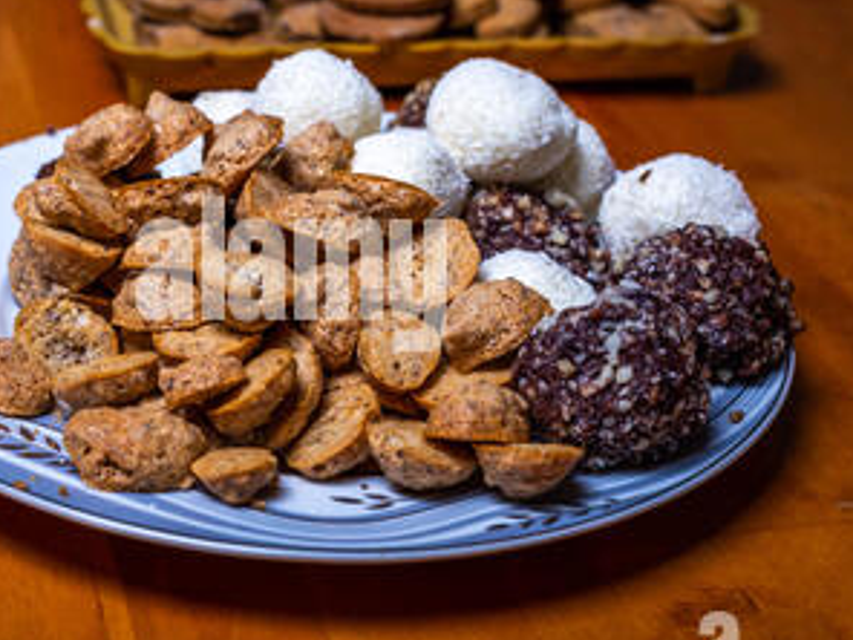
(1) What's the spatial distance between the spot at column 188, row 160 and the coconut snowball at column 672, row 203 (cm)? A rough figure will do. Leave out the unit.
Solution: 13
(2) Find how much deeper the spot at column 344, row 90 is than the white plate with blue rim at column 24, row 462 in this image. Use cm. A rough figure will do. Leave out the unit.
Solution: 8
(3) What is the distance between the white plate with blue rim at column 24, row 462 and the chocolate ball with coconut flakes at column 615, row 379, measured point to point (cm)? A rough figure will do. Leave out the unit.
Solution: 14
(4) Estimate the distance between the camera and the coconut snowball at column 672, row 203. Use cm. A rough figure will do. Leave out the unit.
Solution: 48
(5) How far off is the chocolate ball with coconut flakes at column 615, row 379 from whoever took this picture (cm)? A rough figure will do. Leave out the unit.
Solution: 42
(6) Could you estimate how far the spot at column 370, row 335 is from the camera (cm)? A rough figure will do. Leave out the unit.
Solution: 43
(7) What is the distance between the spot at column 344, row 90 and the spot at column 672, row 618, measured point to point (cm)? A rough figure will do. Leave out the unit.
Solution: 17
